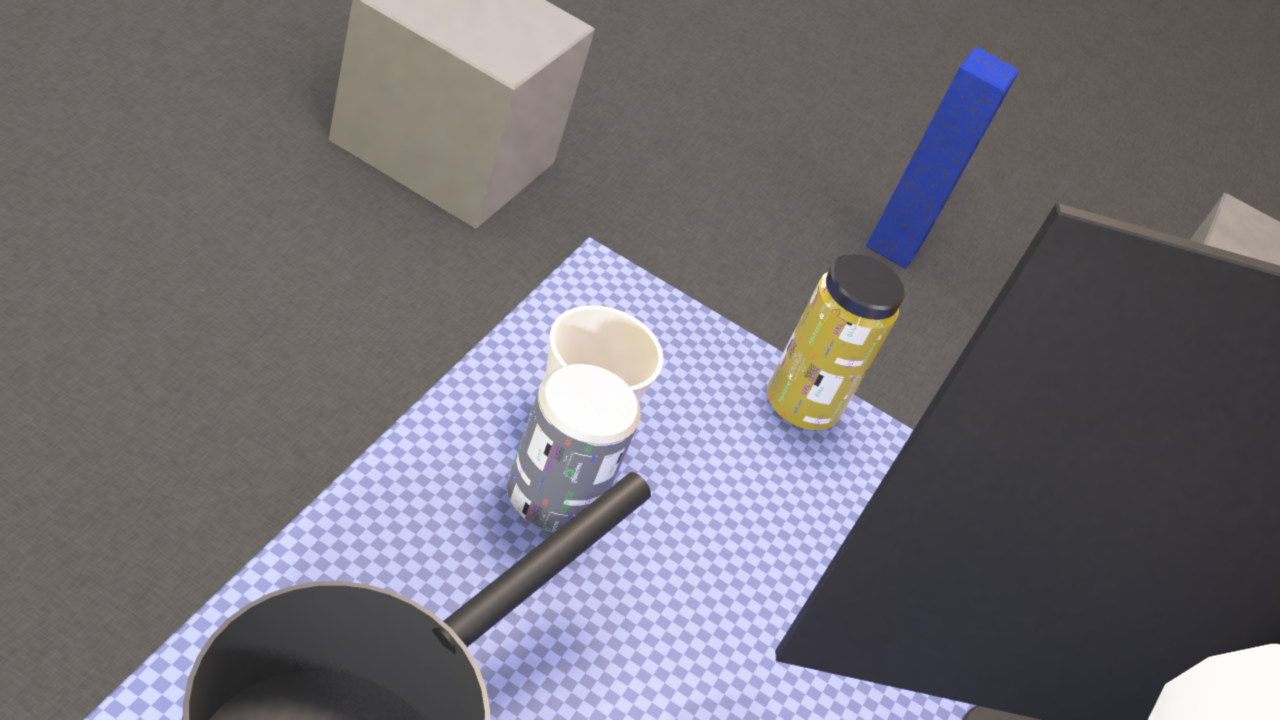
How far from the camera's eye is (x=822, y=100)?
2974 millimetres

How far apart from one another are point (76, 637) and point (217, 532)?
22.1 cm

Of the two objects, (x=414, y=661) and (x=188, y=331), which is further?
(x=188, y=331)

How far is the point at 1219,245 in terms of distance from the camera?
2.348 metres

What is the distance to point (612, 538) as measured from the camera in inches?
42.49

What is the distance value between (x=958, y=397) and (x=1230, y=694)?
8.10 inches

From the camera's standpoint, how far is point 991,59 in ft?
7.978

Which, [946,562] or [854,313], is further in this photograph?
[854,313]

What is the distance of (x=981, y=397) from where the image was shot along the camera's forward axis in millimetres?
720

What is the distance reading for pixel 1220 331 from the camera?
0.681 m

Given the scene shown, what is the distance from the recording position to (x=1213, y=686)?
0.571 metres

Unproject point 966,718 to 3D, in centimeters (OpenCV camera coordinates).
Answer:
(23.4, 25.7, 104.5)

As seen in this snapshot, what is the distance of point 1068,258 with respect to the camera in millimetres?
657

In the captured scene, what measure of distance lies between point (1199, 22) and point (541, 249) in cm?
221.1

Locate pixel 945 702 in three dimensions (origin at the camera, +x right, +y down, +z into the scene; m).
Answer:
(0.223, 0.250, 1.062)

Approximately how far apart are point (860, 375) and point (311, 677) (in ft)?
1.638

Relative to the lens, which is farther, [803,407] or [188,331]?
[188,331]
